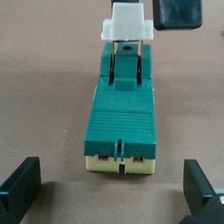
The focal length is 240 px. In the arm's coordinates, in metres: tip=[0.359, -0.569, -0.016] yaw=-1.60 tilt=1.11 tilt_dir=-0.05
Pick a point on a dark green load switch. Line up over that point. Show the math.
Dark green load switch: at (120, 116)
Where the gripper would land: (111, 173)
Offset right in the image ~ 0.005 m
Offset up in the image ~ 0.017 m
Image right, in the arm's axes = (cos(yaw), sin(yaw)) = (cos(-1.60), sin(-1.60)) = (-0.029, -1.000)
Image up, in the arm's axes = (-sin(yaw), cos(yaw)) = (1.000, -0.029)
Move = offset right * image right + offset up * image up = 0.005 * (-0.029, -1.000) + 0.017 * (1.000, -0.029) = (0.017, -0.005) m
Goal = tip + move = (0.359, -0.569) + (0.017, -0.005) = (0.376, -0.574) m
Length of the move = sqrt(0.017**2 + (-0.005)**2) = 0.018 m
Already lined up (within 0.02 m)? 0.018 < 0.02, so yes
